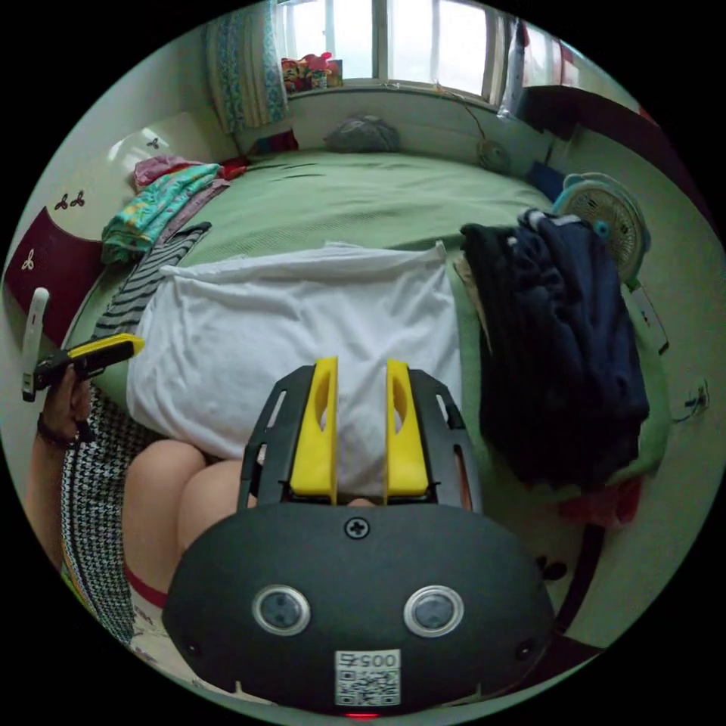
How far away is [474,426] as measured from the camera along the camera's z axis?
0.736 feet

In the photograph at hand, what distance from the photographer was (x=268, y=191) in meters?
0.541

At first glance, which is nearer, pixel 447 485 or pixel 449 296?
pixel 447 485

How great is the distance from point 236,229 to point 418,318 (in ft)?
1.675

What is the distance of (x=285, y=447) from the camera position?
70 millimetres

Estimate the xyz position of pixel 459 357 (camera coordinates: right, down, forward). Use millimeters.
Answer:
(116, -13, 248)

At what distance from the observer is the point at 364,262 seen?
1.032 feet

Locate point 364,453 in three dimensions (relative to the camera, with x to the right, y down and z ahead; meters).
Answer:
(-0.002, 0.091, 0.217)

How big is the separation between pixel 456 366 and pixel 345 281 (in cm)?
20.6

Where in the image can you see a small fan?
(605,218)

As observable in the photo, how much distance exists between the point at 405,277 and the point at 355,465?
26.3 centimetres

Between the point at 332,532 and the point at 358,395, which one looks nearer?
the point at 332,532

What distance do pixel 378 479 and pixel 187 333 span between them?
37.8 centimetres

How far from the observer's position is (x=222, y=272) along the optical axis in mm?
332

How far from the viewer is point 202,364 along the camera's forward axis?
0.267 metres

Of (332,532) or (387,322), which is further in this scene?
(387,322)

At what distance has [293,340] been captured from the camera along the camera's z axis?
278mm

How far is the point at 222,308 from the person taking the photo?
12.03 inches
